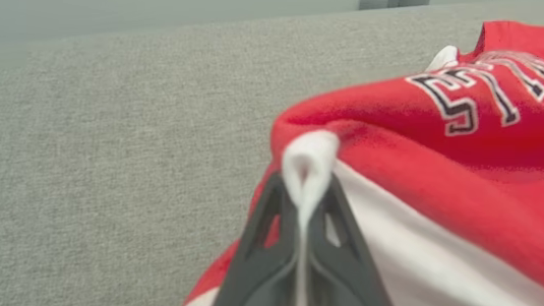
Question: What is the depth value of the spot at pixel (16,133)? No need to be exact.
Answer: 26 centimetres

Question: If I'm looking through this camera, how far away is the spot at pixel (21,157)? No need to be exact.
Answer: 25 centimetres

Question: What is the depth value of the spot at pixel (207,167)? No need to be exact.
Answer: 24 centimetres

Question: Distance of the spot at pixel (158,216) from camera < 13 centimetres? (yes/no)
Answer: no

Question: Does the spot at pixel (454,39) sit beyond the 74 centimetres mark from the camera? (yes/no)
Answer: no

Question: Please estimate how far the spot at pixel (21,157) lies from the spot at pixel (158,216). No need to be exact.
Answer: 8 centimetres

